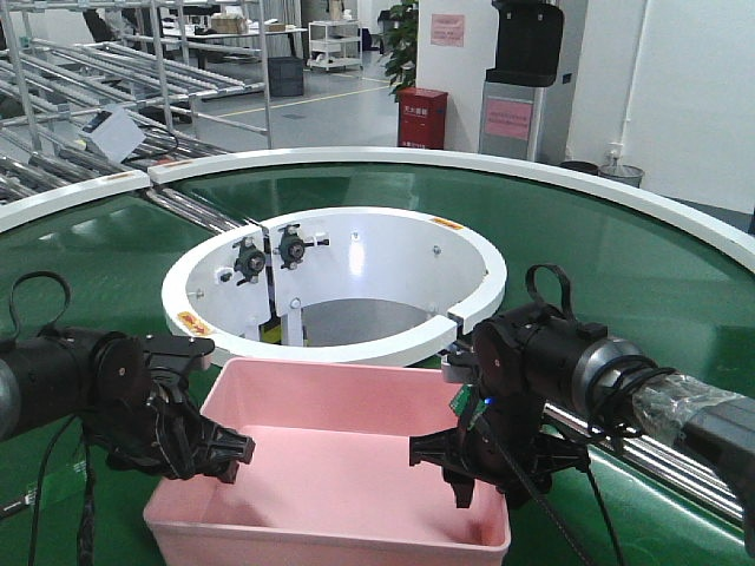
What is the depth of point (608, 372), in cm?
35.0
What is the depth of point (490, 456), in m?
0.510
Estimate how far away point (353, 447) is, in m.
0.724
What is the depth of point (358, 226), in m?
1.361
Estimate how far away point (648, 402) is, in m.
0.320
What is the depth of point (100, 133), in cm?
195.8
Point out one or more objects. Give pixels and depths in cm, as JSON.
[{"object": "green curved conveyor belt", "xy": [650, 280], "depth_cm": 113.5}, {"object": "white outer conveyor rim", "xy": [724, 229], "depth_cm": 124.4}, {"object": "grey control box", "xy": [115, 127], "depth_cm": 196.6}]
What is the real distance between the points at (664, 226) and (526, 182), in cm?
41.6
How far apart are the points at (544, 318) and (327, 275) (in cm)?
102.1
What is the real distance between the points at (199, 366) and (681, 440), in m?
0.410
